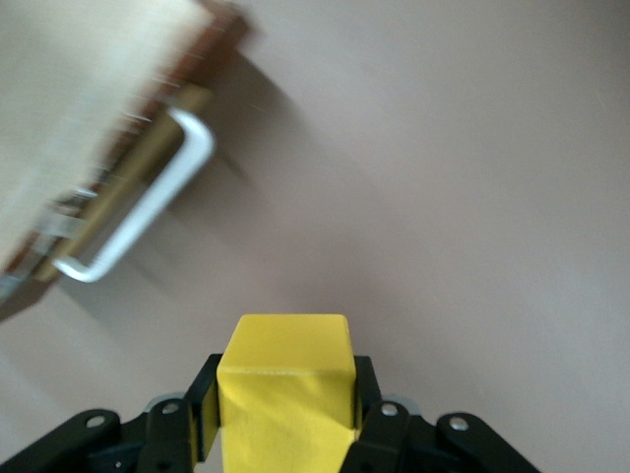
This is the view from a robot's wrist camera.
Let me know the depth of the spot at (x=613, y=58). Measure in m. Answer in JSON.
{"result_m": 0.365}
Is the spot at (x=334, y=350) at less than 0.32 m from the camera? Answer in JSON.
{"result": true}
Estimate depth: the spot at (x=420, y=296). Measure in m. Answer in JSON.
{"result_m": 0.426}
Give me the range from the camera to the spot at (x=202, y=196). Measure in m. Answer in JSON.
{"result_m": 0.429}
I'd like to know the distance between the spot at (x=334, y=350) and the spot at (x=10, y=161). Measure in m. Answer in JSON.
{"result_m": 0.328}
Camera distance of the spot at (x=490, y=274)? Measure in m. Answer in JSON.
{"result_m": 0.414}
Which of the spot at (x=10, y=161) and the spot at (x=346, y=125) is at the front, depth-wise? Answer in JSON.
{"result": "spot at (x=10, y=161)"}
